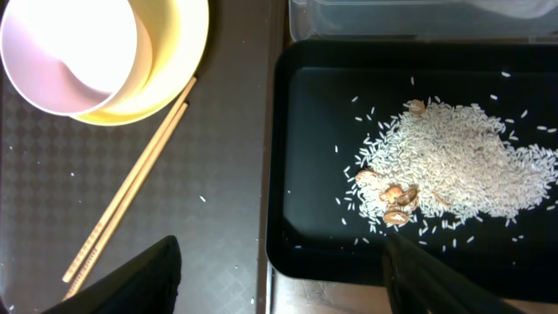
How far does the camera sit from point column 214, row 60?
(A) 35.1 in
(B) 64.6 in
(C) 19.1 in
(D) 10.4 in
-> (D) 10.4 in
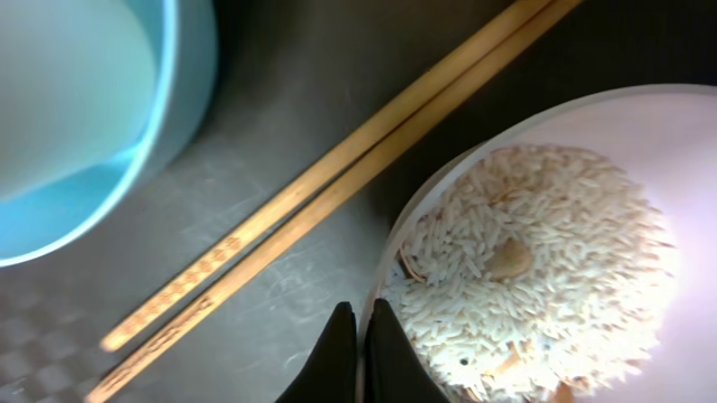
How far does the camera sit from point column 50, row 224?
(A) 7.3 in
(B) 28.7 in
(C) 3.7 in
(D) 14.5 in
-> (C) 3.7 in
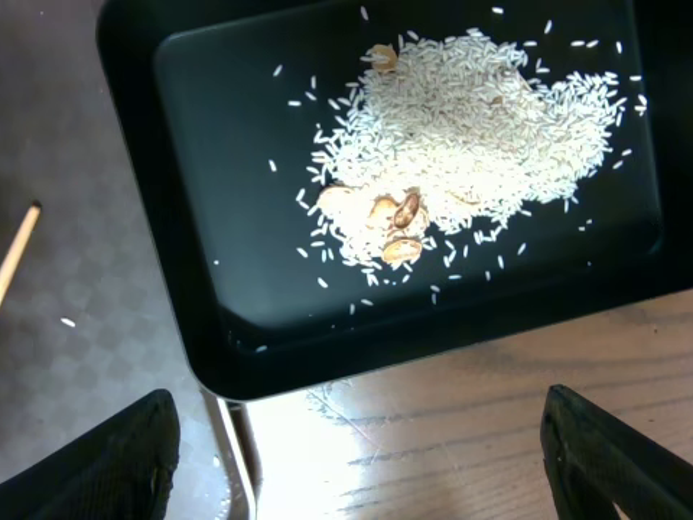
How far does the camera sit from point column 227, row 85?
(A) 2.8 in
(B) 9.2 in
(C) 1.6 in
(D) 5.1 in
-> (B) 9.2 in
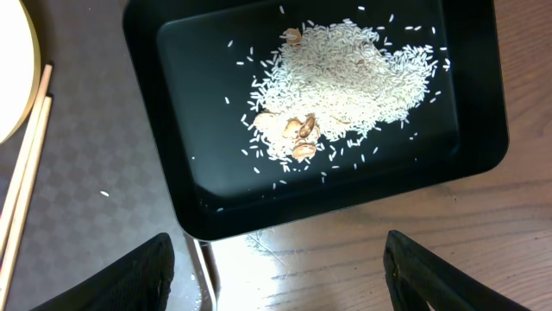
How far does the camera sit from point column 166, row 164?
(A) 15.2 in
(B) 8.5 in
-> (B) 8.5 in
